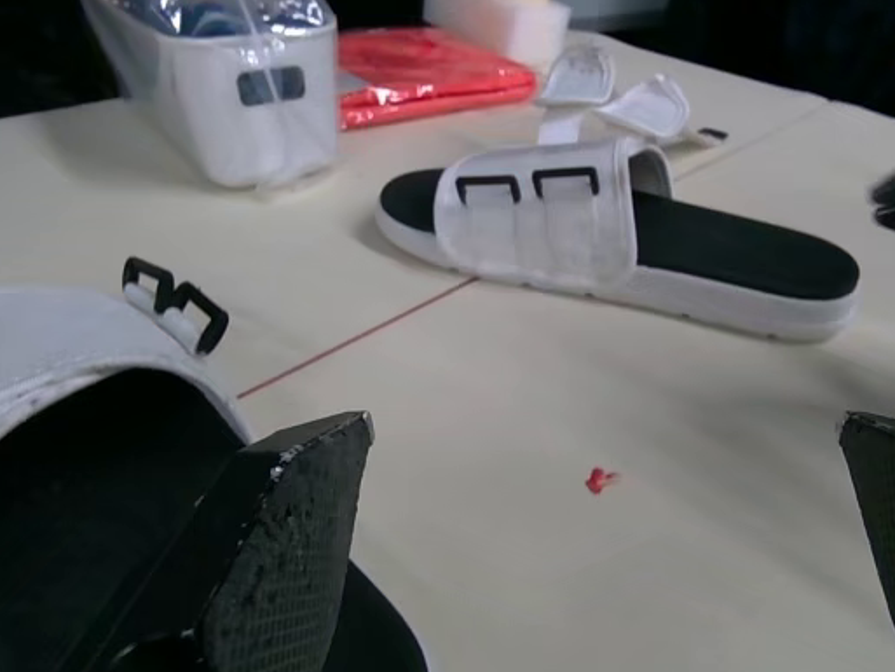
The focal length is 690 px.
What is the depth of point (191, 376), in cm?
19.0
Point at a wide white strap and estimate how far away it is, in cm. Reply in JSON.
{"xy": [526, 215], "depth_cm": 33.8}
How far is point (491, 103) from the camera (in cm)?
57.9
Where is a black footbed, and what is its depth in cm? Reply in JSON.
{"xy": [773, 250], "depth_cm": 35.7}
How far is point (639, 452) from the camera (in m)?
0.267
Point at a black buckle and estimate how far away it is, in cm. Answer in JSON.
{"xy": [560, 171], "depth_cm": 32.4}
